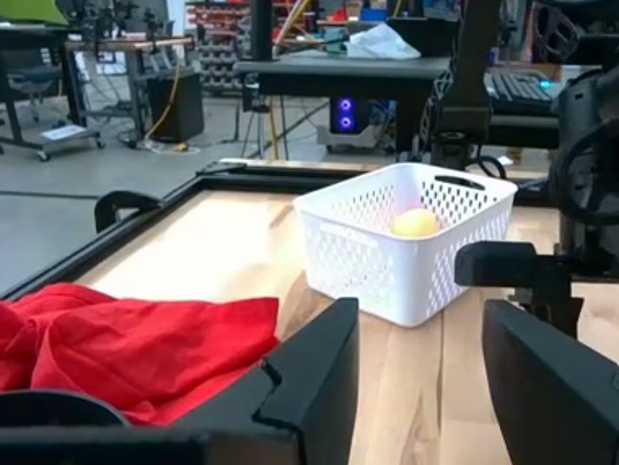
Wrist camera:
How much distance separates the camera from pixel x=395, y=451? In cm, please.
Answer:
Maybe 31.8 centimeters.
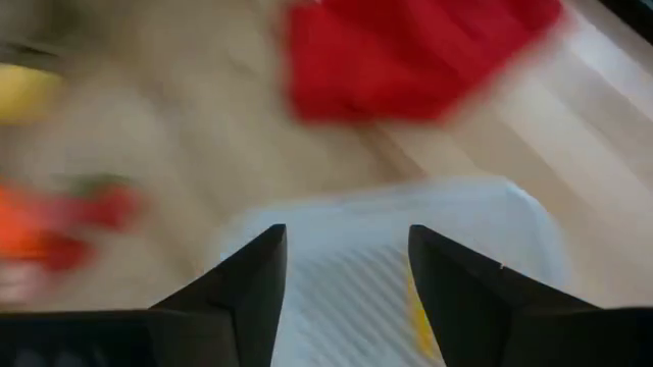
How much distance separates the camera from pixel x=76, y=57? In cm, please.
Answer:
Maybe 27.8 centimeters.
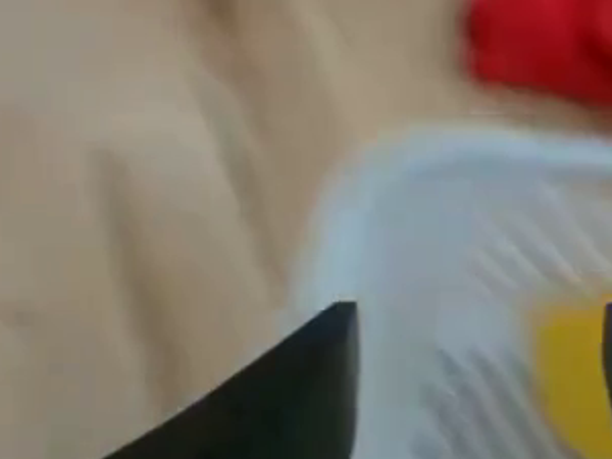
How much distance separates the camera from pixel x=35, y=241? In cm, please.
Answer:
Maybe 23.8 centimeters.
